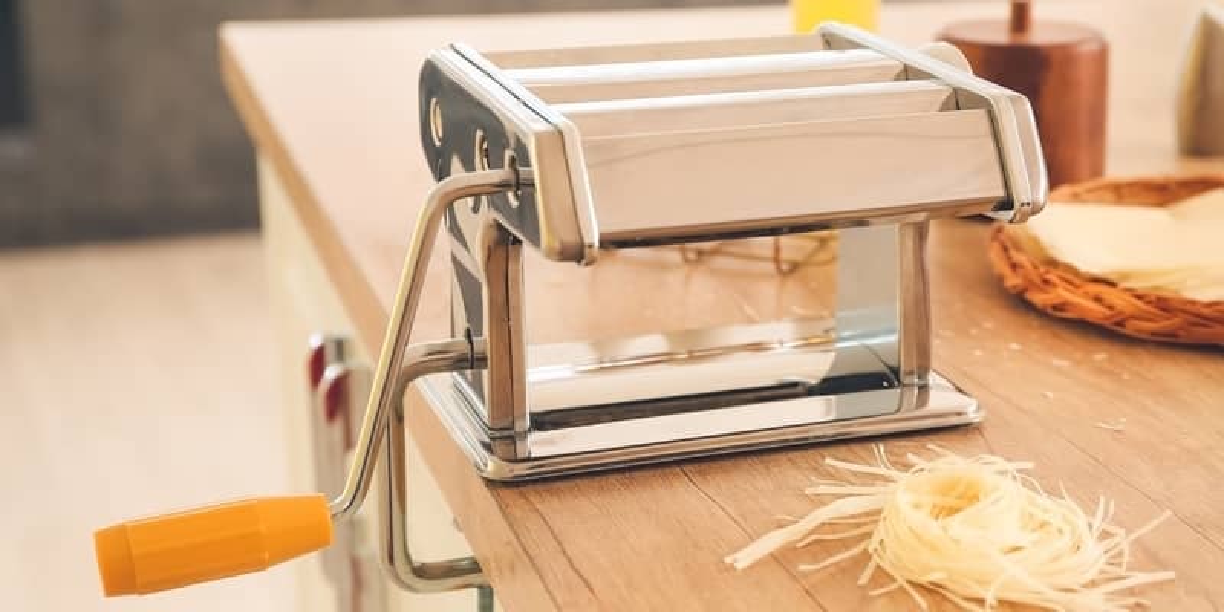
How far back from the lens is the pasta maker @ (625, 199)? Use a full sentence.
Judging by eye, the pasta maker @ (625, 199) is 90.2 centimetres from the camera.
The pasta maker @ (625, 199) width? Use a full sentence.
In reality, the pasta maker @ (625, 199) is 17.4 centimetres wide.
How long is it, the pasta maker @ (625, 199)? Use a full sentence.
The estimated length of the pasta maker @ (625, 199) is 40.0 centimetres.
